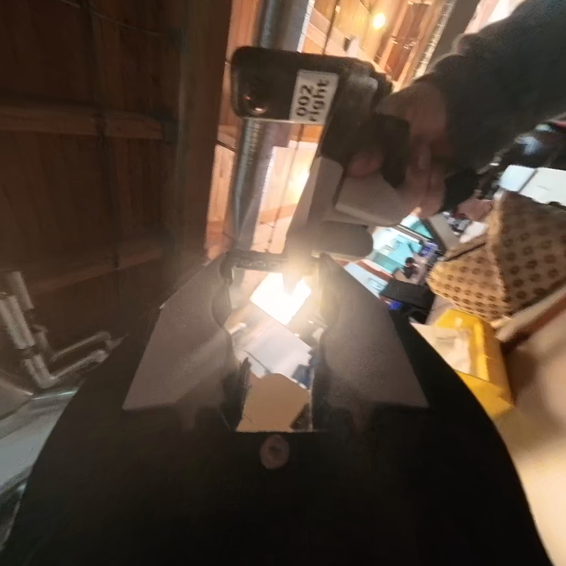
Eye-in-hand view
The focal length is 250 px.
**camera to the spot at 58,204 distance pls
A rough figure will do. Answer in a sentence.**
It's about 7 feet away.

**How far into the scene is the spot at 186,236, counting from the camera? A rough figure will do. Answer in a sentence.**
It's roughly 9 feet from the lens.

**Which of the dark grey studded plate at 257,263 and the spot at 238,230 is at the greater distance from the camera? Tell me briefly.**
the spot at 238,230

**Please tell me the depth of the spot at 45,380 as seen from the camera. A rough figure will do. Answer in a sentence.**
It's roughly 7 feet from the lens.

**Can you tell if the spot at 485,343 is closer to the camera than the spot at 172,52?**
yes

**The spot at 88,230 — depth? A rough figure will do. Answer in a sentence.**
It's 8 feet away.

